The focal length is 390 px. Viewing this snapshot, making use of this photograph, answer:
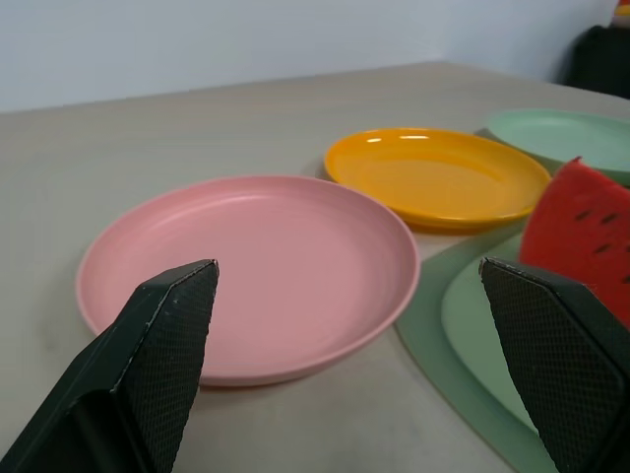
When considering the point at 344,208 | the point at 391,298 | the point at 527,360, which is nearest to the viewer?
the point at 527,360

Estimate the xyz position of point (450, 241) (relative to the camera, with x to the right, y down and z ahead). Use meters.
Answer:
(0.094, 0.002, 0.271)

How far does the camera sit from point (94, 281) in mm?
216

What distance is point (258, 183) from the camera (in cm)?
31.5

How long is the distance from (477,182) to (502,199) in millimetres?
37

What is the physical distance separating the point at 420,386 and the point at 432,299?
0.059 m

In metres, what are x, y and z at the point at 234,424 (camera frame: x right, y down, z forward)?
(-0.033, 0.077, 0.159)

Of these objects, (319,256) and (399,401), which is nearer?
(399,401)

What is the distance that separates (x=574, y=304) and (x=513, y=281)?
16mm

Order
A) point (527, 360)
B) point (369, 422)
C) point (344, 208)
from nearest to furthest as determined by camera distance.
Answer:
point (527, 360) → point (369, 422) → point (344, 208)

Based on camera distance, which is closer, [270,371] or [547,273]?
[547,273]

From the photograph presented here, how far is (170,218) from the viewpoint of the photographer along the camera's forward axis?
0.287 m

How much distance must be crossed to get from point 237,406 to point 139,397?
115 mm

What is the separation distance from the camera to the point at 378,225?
0.859 ft

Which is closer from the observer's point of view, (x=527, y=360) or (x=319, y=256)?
(x=527, y=360)

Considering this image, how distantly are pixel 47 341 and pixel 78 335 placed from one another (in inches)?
0.55

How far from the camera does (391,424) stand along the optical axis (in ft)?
0.527

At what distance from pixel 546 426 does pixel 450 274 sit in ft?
0.567

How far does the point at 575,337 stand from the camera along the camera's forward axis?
0.065m

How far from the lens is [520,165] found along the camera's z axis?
35.6 cm

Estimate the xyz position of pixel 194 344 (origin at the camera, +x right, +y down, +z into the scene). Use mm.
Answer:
(-26, 23, 84)

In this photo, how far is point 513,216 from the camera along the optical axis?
27.6 centimetres

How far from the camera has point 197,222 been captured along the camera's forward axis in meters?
0.286
